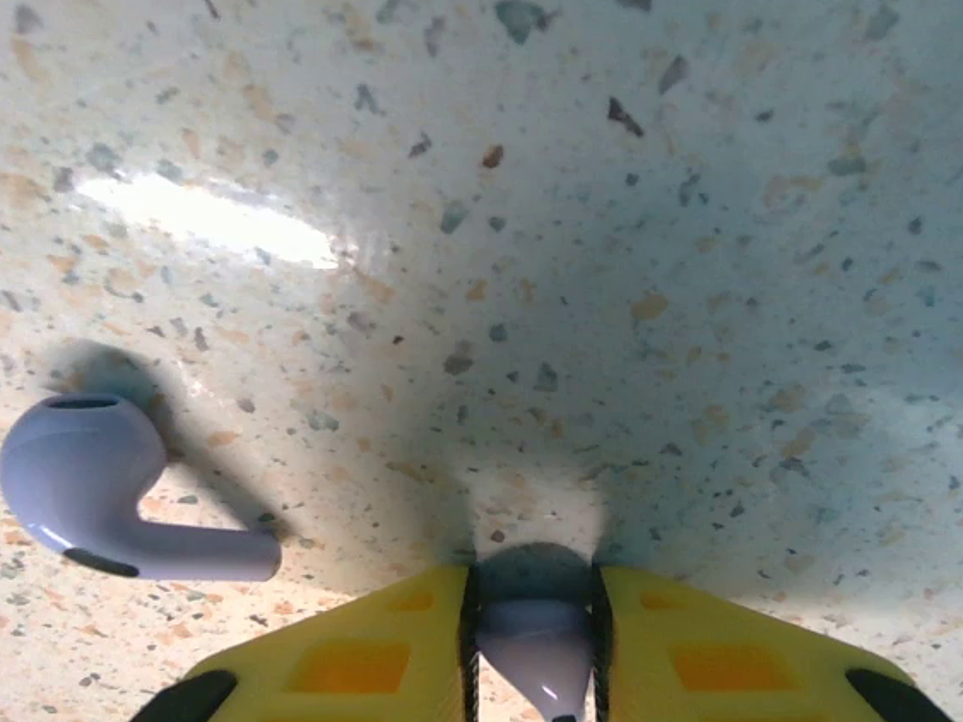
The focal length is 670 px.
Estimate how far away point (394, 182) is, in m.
0.06
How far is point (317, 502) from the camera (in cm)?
8.4
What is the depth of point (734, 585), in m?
0.09
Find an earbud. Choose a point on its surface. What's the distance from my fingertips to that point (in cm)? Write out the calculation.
Where the fingertips would meet: at (535, 599), depth ~ 9.3 cm
Earbud: at (81, 459), depth ~ 6.9 cm
Forward = object depth - fingertip depth = 6.9 - 9.3 = -2.4 cm
Right of the fingertips ~ -4.7 cm
Down from the fingertips ~ -2.3 cm
Distance = sqrt(forward**2 + right**2 + down**2) = sqrt((-2.4)**2 + (-4.7)**2 + (-2.3)**2) = 5.8 cm
